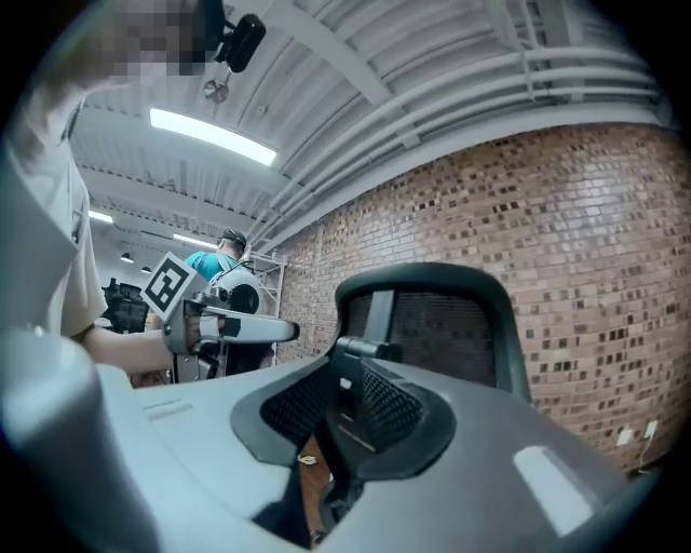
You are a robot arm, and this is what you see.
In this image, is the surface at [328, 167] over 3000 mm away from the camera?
No.
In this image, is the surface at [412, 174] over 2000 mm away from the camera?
No.
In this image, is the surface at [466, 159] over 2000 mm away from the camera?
No.
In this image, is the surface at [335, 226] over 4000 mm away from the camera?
No.
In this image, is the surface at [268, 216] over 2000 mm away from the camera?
Yes.
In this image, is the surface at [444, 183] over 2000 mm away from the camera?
No.
